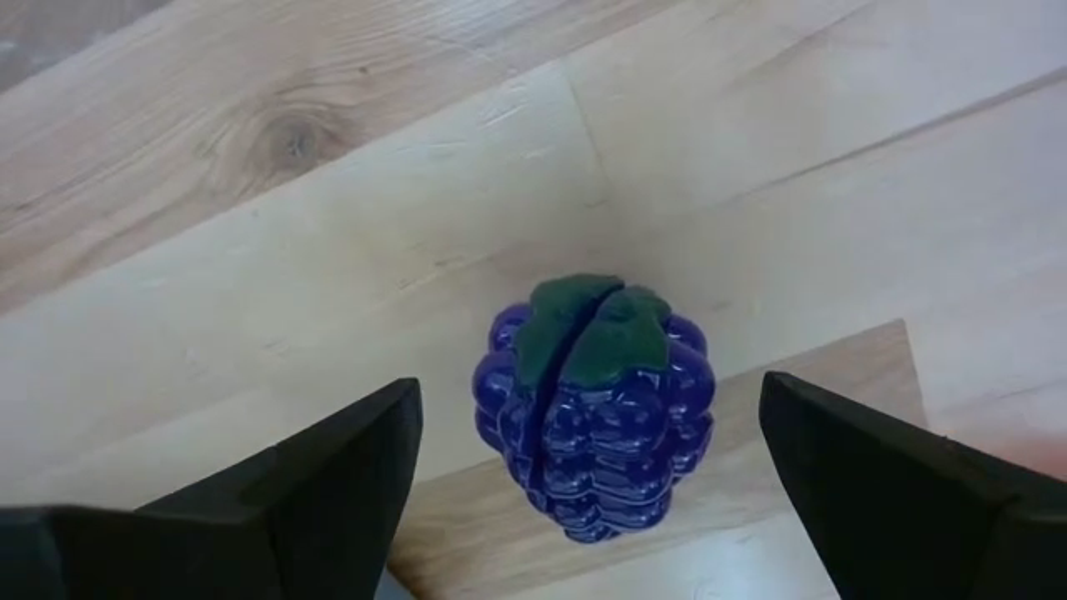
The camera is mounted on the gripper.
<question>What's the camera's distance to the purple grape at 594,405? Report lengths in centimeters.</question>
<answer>approximately 9.6 centimeters</answer>
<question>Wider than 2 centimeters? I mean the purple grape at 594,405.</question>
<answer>yes</answer>
